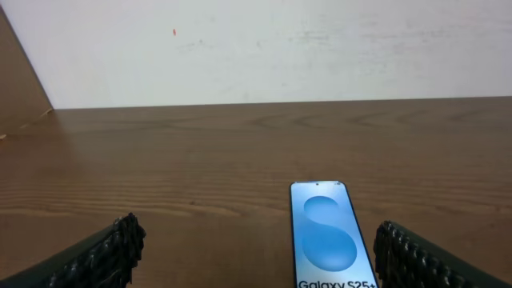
Q1. Give me the fingertip distance to the phone @ <331, 258>. A rough figure will do.
A1. About 19 cm from the phone @ <331, 258>.

